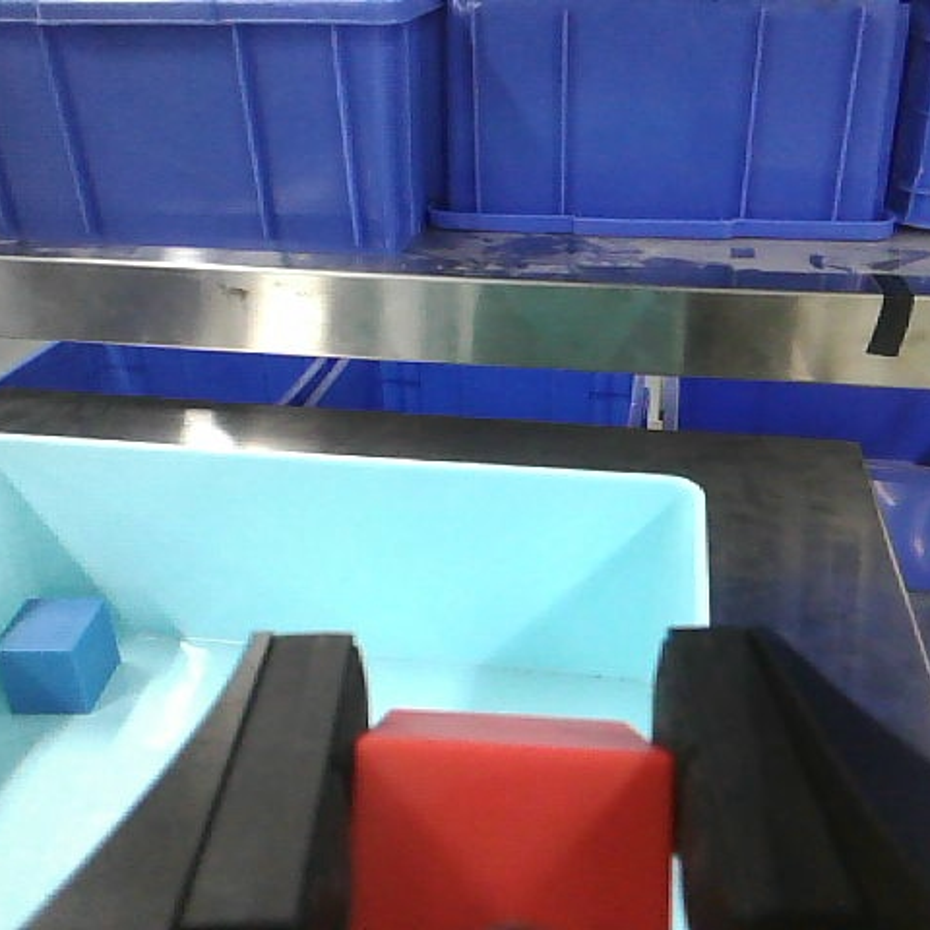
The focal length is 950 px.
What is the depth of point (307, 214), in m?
0.67
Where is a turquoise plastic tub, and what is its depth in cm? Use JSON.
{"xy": [495, 589], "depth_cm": 41.4}
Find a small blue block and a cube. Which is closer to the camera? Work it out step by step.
Small blue block: pixel (55, 653), depth ≈ 39.3 cm
Cube: pixel (491, 818), depth ≈ 9.7 cm
Depths: 9.7 < 39.3
Closer to the camera: cube
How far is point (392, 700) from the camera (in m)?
0.41
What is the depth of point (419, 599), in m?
0.42
